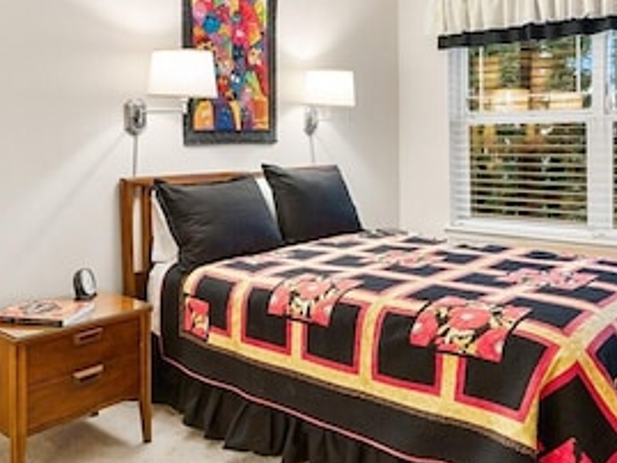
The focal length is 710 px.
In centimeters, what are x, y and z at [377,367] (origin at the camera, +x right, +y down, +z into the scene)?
(22, 43, 239)

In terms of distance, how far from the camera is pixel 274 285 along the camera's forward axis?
2747 mm

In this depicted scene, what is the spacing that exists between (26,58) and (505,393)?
7.22ft

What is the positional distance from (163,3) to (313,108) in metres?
1.23

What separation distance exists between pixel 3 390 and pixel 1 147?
3.09 feet

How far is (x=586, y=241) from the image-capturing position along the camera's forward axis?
4.29m

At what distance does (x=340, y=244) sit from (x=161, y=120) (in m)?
1.07

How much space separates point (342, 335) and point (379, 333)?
15 cm

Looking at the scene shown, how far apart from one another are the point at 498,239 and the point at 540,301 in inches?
89.8

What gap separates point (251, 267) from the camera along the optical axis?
2.98 metres

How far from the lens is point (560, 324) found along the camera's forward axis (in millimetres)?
2154

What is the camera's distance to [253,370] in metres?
2.73

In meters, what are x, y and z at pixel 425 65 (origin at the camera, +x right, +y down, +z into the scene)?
(0.80, -1.15, 4.78)

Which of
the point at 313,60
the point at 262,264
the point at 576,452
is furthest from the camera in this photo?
the point at 313,60

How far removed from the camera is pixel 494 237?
463 cm

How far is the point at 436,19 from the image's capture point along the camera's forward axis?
14.9ft

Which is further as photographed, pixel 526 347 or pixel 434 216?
pixel 434 216

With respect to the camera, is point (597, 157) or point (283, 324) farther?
point (597, 157)

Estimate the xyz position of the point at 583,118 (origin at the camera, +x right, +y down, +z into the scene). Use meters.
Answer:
(1.66, -0.70, 4.28)

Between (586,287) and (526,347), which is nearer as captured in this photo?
(526,347)

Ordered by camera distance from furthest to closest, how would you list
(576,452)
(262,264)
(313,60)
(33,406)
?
1. (313,60)
2. (262,264)
3. (33,406)
4. (576,452)

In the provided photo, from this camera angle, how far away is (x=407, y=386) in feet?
7.59

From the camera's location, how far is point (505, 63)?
456 centimetres
